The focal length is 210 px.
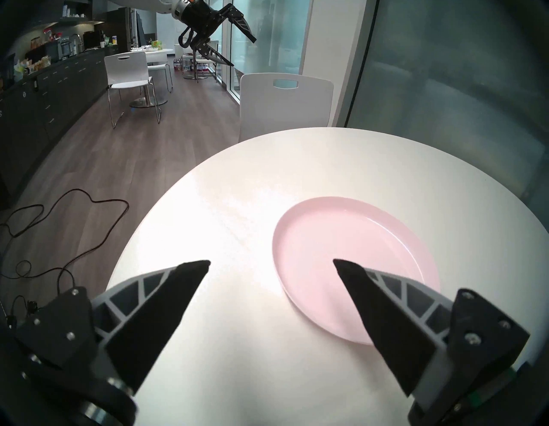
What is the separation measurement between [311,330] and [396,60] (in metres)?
1.116

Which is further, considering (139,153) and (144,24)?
(144,24)

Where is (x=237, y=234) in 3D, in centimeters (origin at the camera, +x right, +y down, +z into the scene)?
(-4.1, 3.2, 24.5)

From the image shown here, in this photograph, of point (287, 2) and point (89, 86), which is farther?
point (89, 86)

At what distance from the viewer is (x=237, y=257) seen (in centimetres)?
22.1

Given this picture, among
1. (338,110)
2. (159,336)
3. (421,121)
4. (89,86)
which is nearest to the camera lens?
(159,336)

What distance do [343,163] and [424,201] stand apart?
16.4cm

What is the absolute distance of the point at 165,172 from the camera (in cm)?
169.1

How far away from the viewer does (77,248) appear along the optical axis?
102.7 cm

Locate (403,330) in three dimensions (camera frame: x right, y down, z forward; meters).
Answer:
(0.043, 0.040, 0.060)

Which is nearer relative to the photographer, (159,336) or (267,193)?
(159,336)

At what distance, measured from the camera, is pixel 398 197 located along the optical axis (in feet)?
1.115

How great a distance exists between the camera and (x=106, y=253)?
3.428ft

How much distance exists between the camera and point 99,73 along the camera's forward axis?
312.2 cm

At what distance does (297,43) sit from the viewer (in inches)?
61.42

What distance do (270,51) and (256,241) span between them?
8.091 ft

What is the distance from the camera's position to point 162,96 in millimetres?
3329

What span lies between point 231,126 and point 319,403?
8.945ft

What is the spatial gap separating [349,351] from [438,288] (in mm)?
125

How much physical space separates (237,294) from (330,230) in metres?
0.141

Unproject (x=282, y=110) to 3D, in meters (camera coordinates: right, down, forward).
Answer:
(0.051, -0.461, 0.971)

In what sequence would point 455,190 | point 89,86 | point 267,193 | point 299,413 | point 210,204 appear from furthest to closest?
point 89,86 > point 455,190 > point 267,193 > point 210,204 > point 299,413

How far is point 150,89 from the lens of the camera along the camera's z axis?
3.214 m
